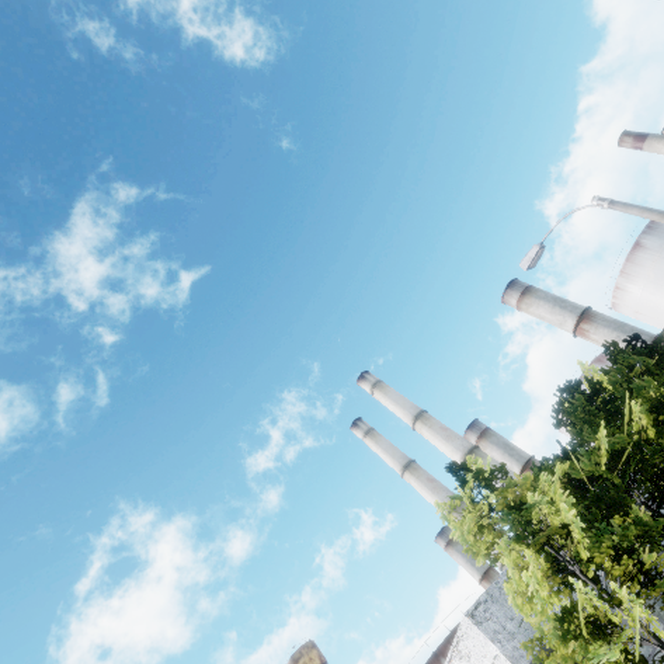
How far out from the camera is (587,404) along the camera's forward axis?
18473 millimetres

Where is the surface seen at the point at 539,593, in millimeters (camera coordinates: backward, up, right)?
(-13609, -7441, 6058)

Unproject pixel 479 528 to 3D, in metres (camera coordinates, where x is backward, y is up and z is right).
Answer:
(-15.55, -6.45, 4.99)

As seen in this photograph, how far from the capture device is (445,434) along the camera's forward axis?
44.3 m

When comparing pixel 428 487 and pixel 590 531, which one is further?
pixel 428 487

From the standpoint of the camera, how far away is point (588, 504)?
1560cm

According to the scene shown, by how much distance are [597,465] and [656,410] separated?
4447 mm

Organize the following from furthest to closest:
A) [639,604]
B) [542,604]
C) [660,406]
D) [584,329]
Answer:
1. [584,329]
2. [660,406]
3. [542,604]
4. [639,604]

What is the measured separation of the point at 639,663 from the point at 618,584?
6.63 ft

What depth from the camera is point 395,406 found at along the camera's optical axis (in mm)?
48199

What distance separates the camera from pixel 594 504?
1495 cm

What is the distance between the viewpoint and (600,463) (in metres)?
16.1

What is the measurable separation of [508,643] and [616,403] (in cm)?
1017

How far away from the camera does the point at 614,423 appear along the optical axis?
58.3ft

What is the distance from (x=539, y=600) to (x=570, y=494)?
387 centimetres

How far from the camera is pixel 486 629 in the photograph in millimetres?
18387

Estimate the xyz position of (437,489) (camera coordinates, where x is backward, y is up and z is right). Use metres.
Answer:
(-47.47, -15.83, 11.03)

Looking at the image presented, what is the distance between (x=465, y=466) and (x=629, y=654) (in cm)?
598

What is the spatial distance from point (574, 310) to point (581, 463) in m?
72.6

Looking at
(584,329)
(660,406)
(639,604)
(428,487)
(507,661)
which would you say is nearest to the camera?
(639,604)

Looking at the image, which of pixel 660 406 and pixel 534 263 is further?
pixel 660 406

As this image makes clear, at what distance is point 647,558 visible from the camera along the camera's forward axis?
13549 millimetres

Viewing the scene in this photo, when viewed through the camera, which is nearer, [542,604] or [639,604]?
[639,604]
